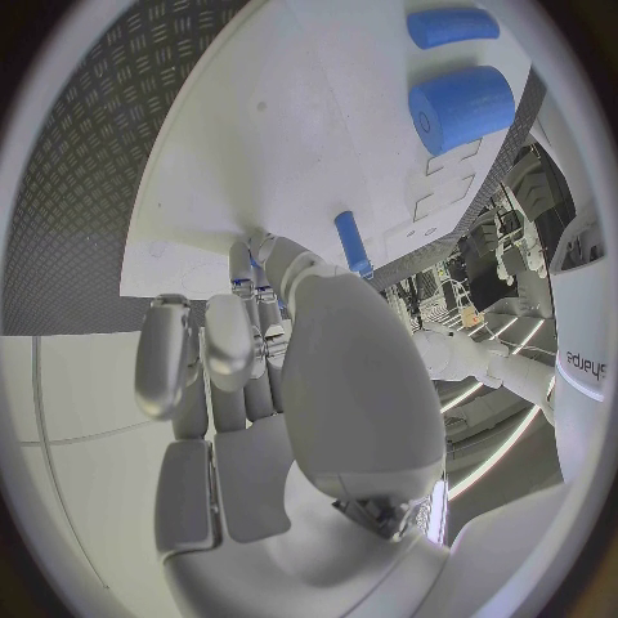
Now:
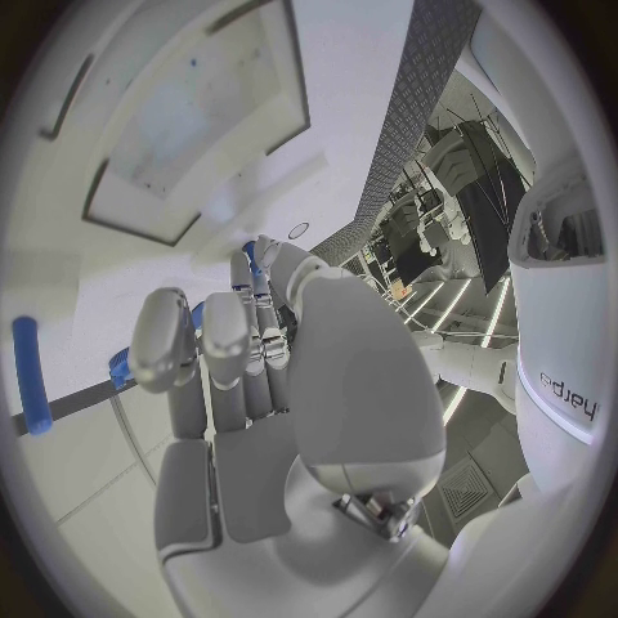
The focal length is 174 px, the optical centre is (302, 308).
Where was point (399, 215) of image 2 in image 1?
[478, 233]
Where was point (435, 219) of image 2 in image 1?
[514, 244]
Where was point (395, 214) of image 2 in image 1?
[474, 231]
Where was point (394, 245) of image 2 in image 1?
[470, 265]
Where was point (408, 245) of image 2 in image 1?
[485, 268]
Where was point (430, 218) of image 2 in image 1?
[509, 242]
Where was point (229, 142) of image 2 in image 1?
[443, 193]
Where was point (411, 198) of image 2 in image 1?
[491, 217]
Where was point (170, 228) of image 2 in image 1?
[417, 213]
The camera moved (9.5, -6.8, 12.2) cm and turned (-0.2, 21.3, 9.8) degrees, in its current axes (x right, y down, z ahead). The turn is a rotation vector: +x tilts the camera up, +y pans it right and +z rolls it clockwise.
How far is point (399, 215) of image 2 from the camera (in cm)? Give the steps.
Match in image 1: (478, 233)
Lens distortion: too large to triangulate
Estimated depth: about 171.3 cm
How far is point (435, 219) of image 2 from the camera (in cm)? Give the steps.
Match in image 1: (514, 244)
Lens distortion: too large to triangulate
Estimated depth: about 194.2 cm
